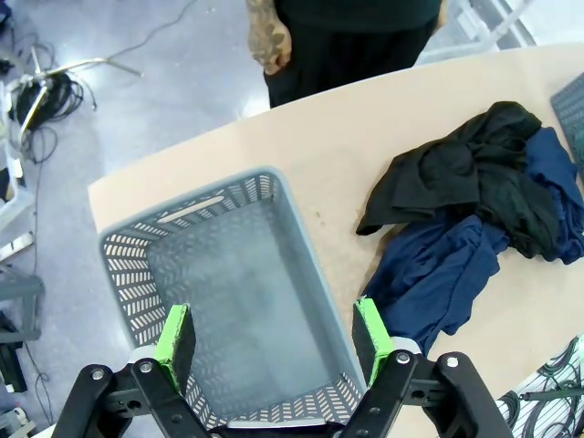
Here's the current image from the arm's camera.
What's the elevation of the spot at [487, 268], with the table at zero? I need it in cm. 10.4 cm
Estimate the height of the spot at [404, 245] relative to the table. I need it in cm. 5.2 cm
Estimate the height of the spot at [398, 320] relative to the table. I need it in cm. 8.1 cm
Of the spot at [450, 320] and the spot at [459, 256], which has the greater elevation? the spot at [459, 256]
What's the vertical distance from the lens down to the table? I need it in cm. 45.6 cm
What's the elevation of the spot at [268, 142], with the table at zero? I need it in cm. 0.0 cm
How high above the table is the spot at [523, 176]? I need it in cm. 9.2 cm
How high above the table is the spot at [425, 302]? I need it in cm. 8.7 cm
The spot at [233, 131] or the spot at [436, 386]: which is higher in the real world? the spot at [436, 386]
